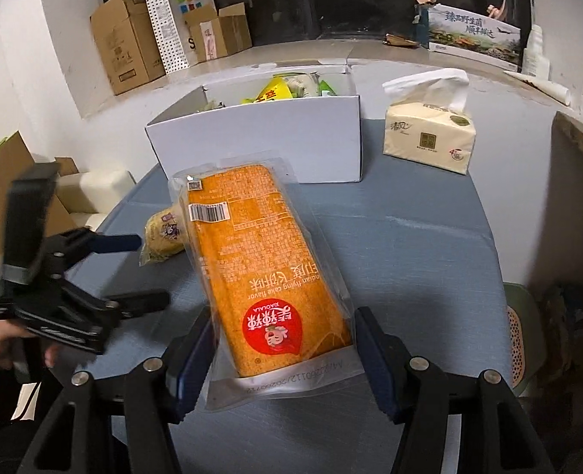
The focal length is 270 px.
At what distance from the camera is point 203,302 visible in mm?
239

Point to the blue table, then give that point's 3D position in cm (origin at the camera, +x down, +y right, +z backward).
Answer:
[409,238], at (0.2, 12.4, -26.0)

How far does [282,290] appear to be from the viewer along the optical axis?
11.2 cm

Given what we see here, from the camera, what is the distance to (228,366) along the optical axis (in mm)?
98

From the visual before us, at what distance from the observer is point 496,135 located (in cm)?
39.1

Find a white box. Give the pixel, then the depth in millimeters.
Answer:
(263, 144), 310 millimeters

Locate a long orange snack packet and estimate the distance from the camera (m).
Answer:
(263, 264), 0.120 m

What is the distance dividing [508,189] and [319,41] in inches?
28.53

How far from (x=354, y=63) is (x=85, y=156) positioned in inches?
40.84

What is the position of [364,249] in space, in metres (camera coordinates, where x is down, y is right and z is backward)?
(0.012, 0.073, -0.259)

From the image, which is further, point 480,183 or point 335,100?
point 480,183

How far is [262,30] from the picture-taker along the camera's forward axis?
2.695 ft

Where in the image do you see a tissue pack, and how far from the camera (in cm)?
[431, 139], 31.3 cm

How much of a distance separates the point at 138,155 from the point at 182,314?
720mm

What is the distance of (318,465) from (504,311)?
0.688ft

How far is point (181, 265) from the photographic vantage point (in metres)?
0.276

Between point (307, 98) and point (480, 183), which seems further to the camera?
point (480, 183)

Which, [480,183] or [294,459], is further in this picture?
[480,183]

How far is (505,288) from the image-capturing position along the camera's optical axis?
65.8cm

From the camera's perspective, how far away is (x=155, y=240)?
276 millimetres

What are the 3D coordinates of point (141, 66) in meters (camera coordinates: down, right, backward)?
(-0.592, -0.505, -0.661)
